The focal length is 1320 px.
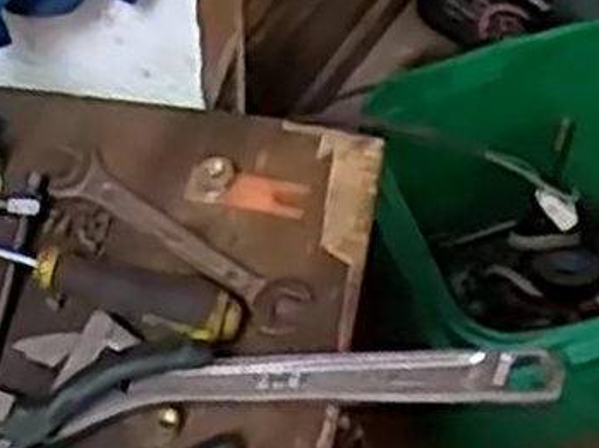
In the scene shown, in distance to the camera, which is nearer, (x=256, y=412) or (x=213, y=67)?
(x=256, y=412)

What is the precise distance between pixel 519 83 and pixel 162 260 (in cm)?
62.9

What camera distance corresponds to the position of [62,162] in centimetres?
62.0

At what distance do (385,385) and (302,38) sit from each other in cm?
73.2

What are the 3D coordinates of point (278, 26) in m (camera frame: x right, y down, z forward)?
(-0.019, -0.183, 1.214)

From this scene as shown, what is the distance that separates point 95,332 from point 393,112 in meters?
0.61

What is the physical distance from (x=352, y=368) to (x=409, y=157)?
647 mm

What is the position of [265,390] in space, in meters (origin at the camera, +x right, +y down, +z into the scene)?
(-0.015, 0.070, 0.566)

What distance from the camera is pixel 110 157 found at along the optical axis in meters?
0.63

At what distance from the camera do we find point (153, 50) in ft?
2.08

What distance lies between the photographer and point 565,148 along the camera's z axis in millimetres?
1210

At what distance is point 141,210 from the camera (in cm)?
61.0

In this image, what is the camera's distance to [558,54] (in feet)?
3.69

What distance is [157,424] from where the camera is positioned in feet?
1.85

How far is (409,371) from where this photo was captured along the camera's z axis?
568mm

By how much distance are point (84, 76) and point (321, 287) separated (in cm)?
16.9

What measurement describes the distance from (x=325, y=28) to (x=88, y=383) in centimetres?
79.1

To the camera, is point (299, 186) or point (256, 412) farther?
point (299, 186)

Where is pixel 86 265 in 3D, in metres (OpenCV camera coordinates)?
(-0.093, 0.018, 0.573)

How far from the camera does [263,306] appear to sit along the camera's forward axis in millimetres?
588

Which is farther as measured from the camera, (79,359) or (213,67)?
(213,67)
